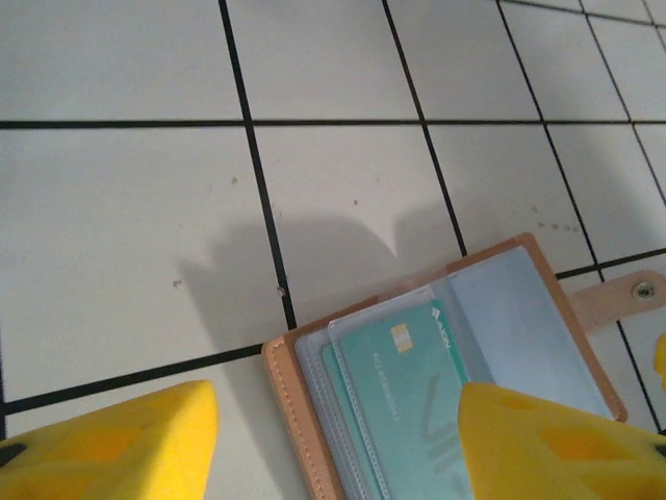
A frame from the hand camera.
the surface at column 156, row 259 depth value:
16 centimeters
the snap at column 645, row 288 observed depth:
22 centimeters
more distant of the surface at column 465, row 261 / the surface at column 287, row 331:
the surface at column 465, row 261
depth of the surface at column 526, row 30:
29 centimeters
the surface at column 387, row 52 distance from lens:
24 centimeters
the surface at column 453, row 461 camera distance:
17 centimeters
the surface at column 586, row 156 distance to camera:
28 centimeters
